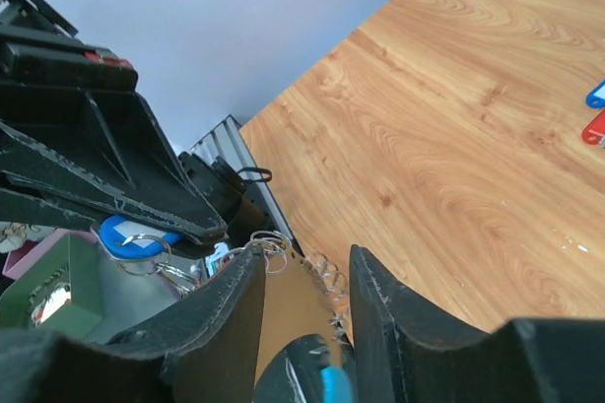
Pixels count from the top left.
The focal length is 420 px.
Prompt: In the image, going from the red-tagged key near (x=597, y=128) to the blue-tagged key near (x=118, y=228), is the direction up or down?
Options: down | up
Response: down

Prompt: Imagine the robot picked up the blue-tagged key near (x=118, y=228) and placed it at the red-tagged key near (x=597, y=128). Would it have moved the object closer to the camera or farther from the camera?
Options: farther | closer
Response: farther

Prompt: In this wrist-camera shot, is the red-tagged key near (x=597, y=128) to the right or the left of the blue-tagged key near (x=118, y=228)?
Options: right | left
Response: right

